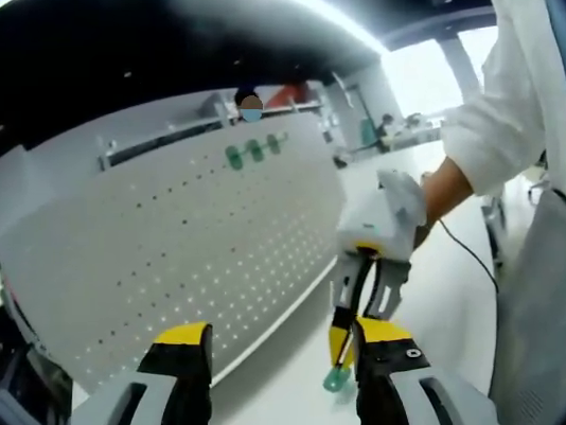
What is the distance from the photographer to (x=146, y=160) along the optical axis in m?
0.27

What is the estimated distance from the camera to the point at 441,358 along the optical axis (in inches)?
7.39

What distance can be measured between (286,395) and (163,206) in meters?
0.32

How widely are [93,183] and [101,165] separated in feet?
8.26

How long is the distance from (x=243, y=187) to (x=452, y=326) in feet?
1.33

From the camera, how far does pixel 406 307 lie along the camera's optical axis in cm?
30.7

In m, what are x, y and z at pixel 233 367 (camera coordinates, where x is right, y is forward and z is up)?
(-0.085, 0.318, -0.268)

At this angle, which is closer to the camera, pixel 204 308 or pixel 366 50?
pixel 204 308

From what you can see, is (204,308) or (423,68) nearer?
(204,308)

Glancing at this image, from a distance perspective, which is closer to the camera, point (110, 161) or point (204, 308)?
point (204, 308)

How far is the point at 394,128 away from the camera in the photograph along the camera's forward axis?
343.9cm

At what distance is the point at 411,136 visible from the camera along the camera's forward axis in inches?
121.29

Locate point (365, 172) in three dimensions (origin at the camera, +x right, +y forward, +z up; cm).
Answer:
(55.1, 142.8, 27.2)

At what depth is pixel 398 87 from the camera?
378.6 cm

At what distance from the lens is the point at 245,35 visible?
224.0 centimetres

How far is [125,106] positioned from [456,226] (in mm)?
3244

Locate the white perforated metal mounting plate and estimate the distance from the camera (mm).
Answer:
[180,234], 299 mm

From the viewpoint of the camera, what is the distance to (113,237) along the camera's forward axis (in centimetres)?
23.1
